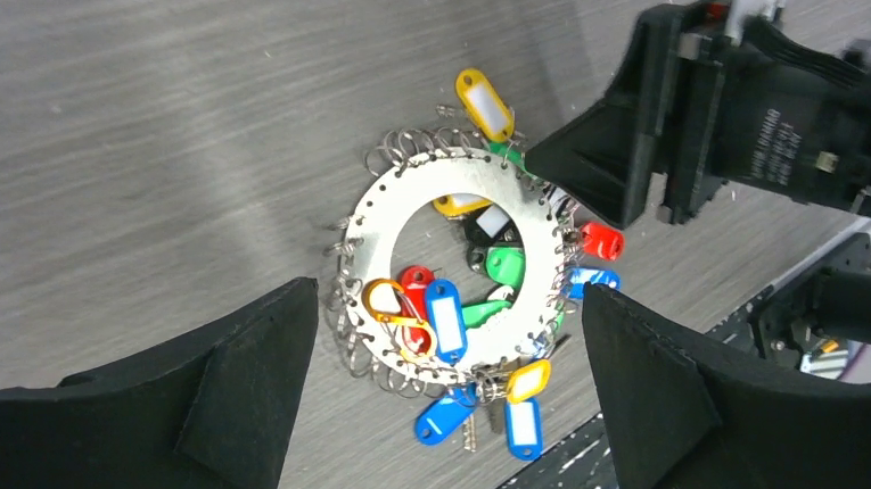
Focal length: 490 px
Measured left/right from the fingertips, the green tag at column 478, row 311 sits 1.6 cm right.
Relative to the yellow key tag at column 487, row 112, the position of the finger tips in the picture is lower.
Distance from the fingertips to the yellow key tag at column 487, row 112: 17.2 cm.
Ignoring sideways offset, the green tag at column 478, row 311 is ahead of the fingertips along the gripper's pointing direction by 7.2 cm.
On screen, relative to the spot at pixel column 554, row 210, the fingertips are lower.
